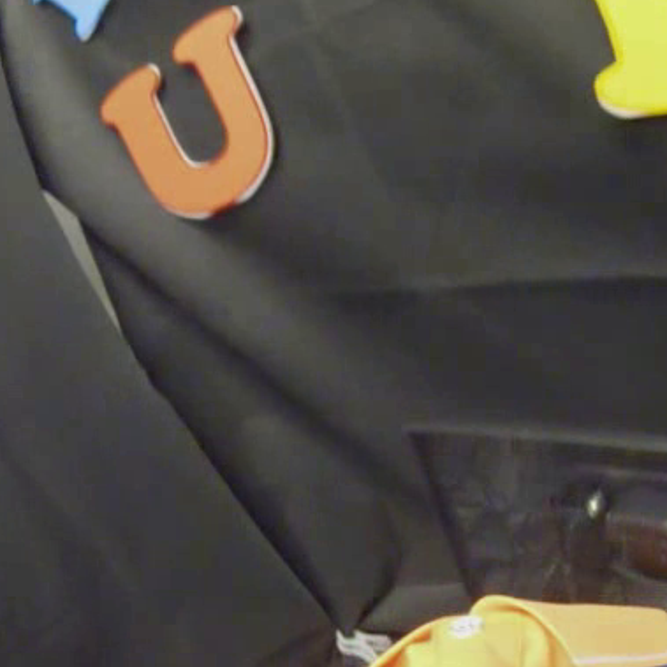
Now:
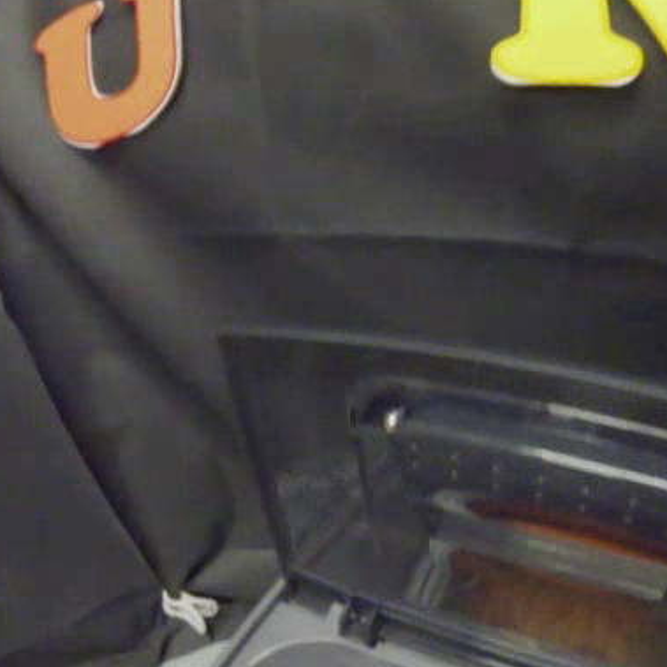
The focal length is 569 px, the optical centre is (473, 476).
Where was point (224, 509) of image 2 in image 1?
[393, 550]
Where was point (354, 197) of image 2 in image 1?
[491, 245]
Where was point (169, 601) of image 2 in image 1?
[344, 640]
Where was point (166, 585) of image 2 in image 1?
[340, 626]
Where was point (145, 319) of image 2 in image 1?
[294, 379]
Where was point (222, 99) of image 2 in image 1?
[323, 155]
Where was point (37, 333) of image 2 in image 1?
[182, 400]
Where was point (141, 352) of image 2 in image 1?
[296, 410]
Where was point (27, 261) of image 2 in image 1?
[162, 334]
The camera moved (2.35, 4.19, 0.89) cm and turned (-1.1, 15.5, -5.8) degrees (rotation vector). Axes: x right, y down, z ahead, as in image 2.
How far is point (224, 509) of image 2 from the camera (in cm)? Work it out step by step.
In image 1: (393, 550)
Lens distortion: too large to triangulate
Estimated depth ≈ 91.6 cm
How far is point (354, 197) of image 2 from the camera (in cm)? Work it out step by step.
In image 1: (491, 245)
Lens distortion: too large to triangulate
Estimated depth ≈ 46.4 cm
